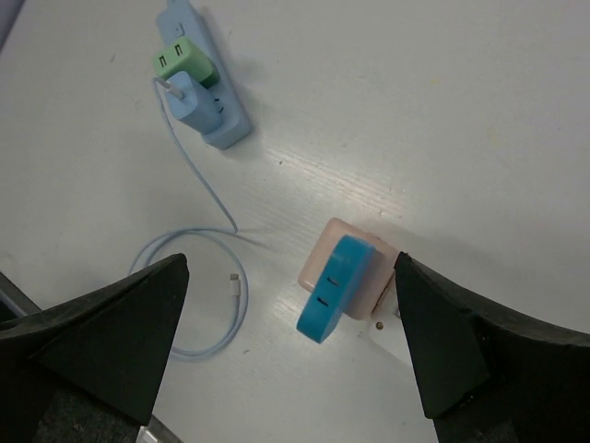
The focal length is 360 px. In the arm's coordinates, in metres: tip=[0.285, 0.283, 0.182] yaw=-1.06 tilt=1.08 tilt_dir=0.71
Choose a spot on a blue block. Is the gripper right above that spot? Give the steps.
Blue block: at (341, 279)
Going straight down, the gripper lands at: (329, 269)
Offset right in the image ≈ 0.007 m
Offset up in the image ≈ -0.006 m
Image right, in the arm's axes = (cos(yaw), sin(yaw)) = (cos(-1.06), sin(-1.06)) = (0.489, -0.872)
Image up, in the arm's axes = (-sin(yaw), cos(yaw)) = (0.872, 0.489)
Move = offset right * image right + offset up * image up = 0.007 * (0.489, -0.872) + (-0.006) * (0.872, 0.489) = (-0.002, -0.009) m
Target = tip + move = (0.285, 0.283) + (-0.002, -0.009) = (0.283, 0.274) m
Length of the move = sqrt((-0.002)^2 + (-0.009)^2) = 0.009 m
Lined up (within 0.02 m)? 0.009 < 0.02, so yes
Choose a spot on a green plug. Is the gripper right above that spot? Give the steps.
Green plug: at (182, 55)
Going straight down, the gripper lands at: (329, 269)
Offset right in the image ≈ -0.141 m
Offset up in the image ≈ 0.187 m
Image right, in the arm's axes = (cos(yaw), sin(yaw)) = (cos(-1.06), sin(-1.06)) = (0.489, -0.872)
Image up, in the arm's axes = (-sin(yaw), cos(yaw)) = (0.872, 0.489)
Move = offset right * image right + offset up * image up = -0.141 * (0.489, -0.872) + 0.187 * (0.872, 0.489) = (0.094, 0.214) m
Target = tip + move = (0.285, 0.283) + (0.094, 0.214) = (0.379, 0.497) m
Length of the move = sqrt(0.094^2 + 0.214^2) = 0.234 m
Lined up (within 0.02 m)? 0.234 >= 0.02, so no
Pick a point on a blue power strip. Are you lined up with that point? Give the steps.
Blue power strip: at (179, 20)
Going straight down, the gripper lands at: (329, 269)
Offset right in the image ≈ -0.186 m
Offset up in the image ≈ 0.266 m
Image right, in the arm's axes = (cos(yaw), sin(yaw)) = (cos(-1.06), sin(-1.06)) = (0.489, -0.872)
Image up, in the arm's axes = (-sin(yaw), cos(yaw)) = (0.872, 0.489)
Move = offset right * image right + offset up * image up = -0.186 * (0.489, -0.872) + 0.266 * (0.872, 0.489) = (0.141, 0.292) m
Target = tip + move = (0.285, 0.283) + (0.141, 0.292) = (0.426, 0.575) m
Length of the move = sqrt(0.141^2 + 0.292^2) = 0.324 m
Lined up (within 0.02 m)? 0.324 >= 0.02, so no
